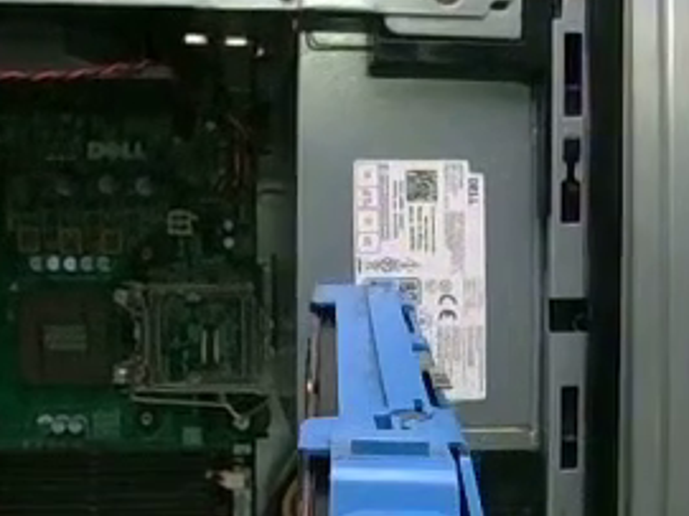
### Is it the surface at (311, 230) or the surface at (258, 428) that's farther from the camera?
I think the surface at (258, 428).

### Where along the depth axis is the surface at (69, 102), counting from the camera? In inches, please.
About 17.7 in from the camera.

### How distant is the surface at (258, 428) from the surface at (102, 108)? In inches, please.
I'd say 6.3 in.

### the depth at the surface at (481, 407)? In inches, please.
Around 12.8 in.

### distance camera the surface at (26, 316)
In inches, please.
Looks like 17.5 in.

